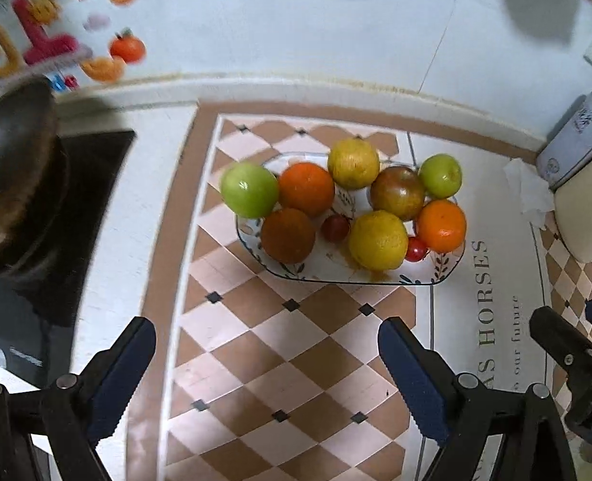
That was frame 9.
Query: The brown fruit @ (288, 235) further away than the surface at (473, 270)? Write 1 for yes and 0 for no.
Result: 0
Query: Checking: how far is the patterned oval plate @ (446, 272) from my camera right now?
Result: The distance between the lens and the patterned oval plate @ (446, 272) is 29.9 centimetres.
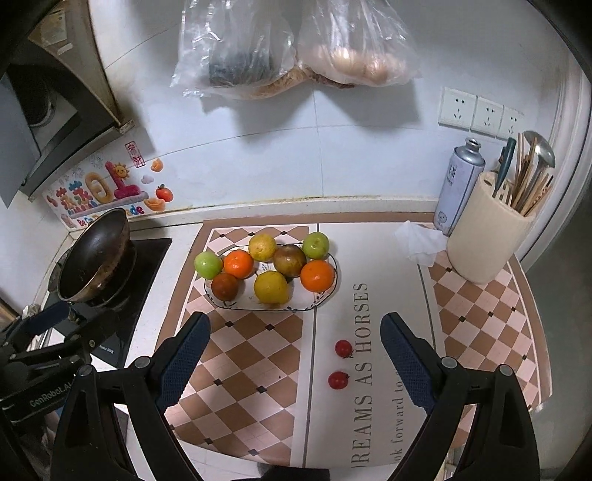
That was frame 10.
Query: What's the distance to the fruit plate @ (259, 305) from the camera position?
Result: The distance between the camera and the fruit plate @ (259, 305) comes out to 42.4 centimetres.
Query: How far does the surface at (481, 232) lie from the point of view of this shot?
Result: The distance between the camera and the surface at (481, 232) comes out to 31.9 centimetres.
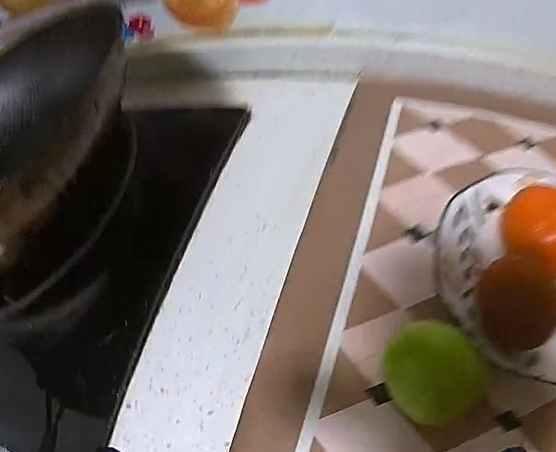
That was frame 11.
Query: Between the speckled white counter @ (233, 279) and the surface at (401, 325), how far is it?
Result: Straight-line distance, the surface at (401, 325) to the speckled white counter @ (233, 279): 12.3 centimetres.
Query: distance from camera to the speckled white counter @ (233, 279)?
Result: In this image, the depth of the speckled white counter @ (233, 279) is roughly 31.4 centimetres.
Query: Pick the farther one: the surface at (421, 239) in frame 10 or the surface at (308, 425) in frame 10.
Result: In terms of distance to the camera, between the surface at (421, 239) in frame 10 and the surface at (308, 425) in frame 10 the larger belongs to the surface at (421, 239) in frame 10.
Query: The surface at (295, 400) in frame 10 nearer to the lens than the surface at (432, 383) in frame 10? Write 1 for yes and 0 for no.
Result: 0
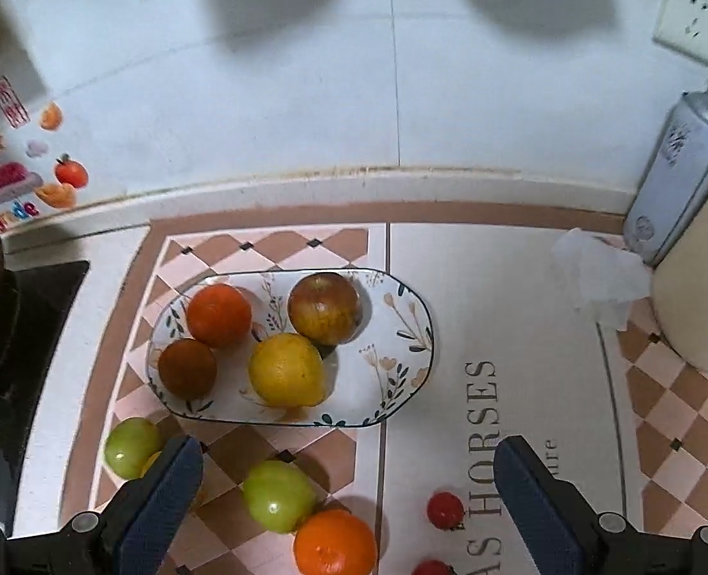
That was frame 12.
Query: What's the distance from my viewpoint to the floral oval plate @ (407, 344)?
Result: Measured from the camera, the floral oval plate @ (407, 344) is 34.7 centimetres away.
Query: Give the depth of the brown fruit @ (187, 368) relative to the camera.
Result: Along the camera's viewing axis, the brown fruit @ (187, 368) is 31.1 centimetres out.
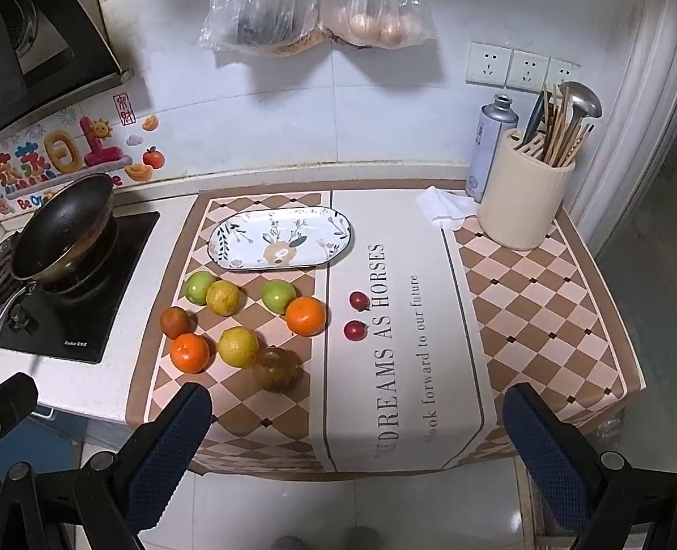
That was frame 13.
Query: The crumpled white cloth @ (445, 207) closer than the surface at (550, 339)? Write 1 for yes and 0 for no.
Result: 0
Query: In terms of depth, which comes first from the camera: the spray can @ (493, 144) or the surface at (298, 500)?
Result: Of the two, the spray can @ (493, 144) and the surface at (298, 500), the one nearest the camera is the spray can @ (493, 144).
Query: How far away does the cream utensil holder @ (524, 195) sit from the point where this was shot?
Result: From where the picture was taken, the cream utensil holder @ (524, 195) is about 53.7 centimetres away.
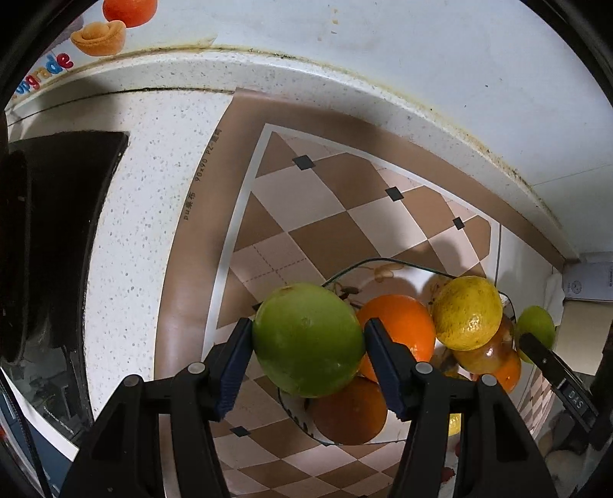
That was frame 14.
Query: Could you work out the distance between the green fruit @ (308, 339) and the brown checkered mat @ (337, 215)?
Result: The straight-line distance between the green fruit @ (308, 339) and the brown checkered mat @ (337, 215) is 11.3 centimetres.
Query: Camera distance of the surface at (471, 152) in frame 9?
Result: The z-distance from the camera to the surface at (471, 152) in frame 9 is 40.8 centimetres.
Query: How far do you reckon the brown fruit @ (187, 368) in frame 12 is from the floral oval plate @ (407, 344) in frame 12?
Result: From the brown fruit @ (187, 368) in frame 12 to the floral oval plate @ (407, 344) in frame 12 it is 19.3 centimetres.
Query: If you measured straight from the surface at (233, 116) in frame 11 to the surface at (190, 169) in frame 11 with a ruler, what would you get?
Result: The distance separating the surface at (233, 116) in frame 11 and the surface at (190, 169) in frame 11 is roughly 7.2 centimetres.
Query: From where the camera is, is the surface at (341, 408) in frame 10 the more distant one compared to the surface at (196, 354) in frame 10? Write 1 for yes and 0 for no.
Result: 1
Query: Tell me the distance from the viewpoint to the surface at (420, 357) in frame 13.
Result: From the lens, the surface at (420, 357) in frame 13 is about 50.2 centimetres away.
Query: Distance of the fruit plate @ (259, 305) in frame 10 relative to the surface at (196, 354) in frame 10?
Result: The fruit plate @ (259, 305) in frame 10 lies at a distance from the surface at (196, 354) in frame 10 of about 33.8 centimetres.
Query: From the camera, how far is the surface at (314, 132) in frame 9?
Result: The z-distance from the camera to the surface at (314, 132) in frame 9 is 39.2 centimetres.
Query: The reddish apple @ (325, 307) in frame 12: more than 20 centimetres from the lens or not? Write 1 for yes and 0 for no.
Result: 1
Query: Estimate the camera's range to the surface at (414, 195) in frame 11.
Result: The camera sees the surface at (414, 195) in frame 11 at a depth of 32.3 centimetres.
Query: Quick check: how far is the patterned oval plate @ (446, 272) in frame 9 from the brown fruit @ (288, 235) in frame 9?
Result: The actual distance between the patterned oval plate @ (446, 272) in frame 9 and the brown fruit @ (288, 235) in frame 9 is close to 18.3 centimetres.
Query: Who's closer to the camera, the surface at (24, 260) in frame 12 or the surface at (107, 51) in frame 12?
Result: Looking at the surface at (24, 260) in frame 12 and the surface at (107, 51) in frame 12, what sits nearer the lens is the surface at (107, 51) in frame 12.
